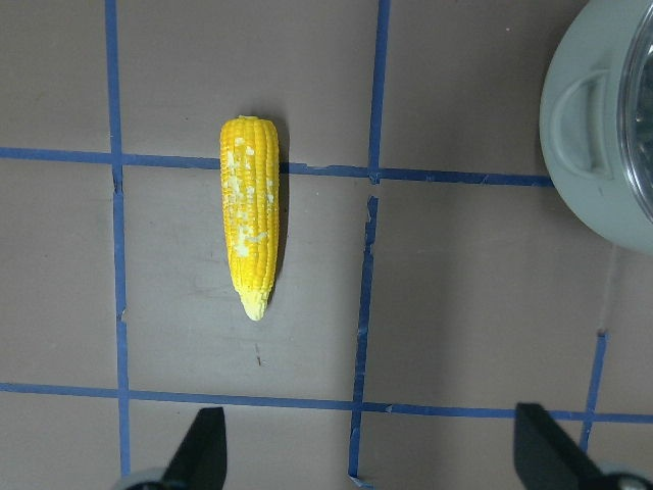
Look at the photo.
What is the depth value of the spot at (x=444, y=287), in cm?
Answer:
46 centimetres
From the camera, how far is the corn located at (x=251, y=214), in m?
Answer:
0.40 metres
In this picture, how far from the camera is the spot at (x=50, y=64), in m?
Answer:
0.42 metres
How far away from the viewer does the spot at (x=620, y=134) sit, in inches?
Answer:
12 inches
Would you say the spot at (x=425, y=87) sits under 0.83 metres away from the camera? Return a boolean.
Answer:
true
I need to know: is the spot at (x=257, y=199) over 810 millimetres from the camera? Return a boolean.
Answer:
false
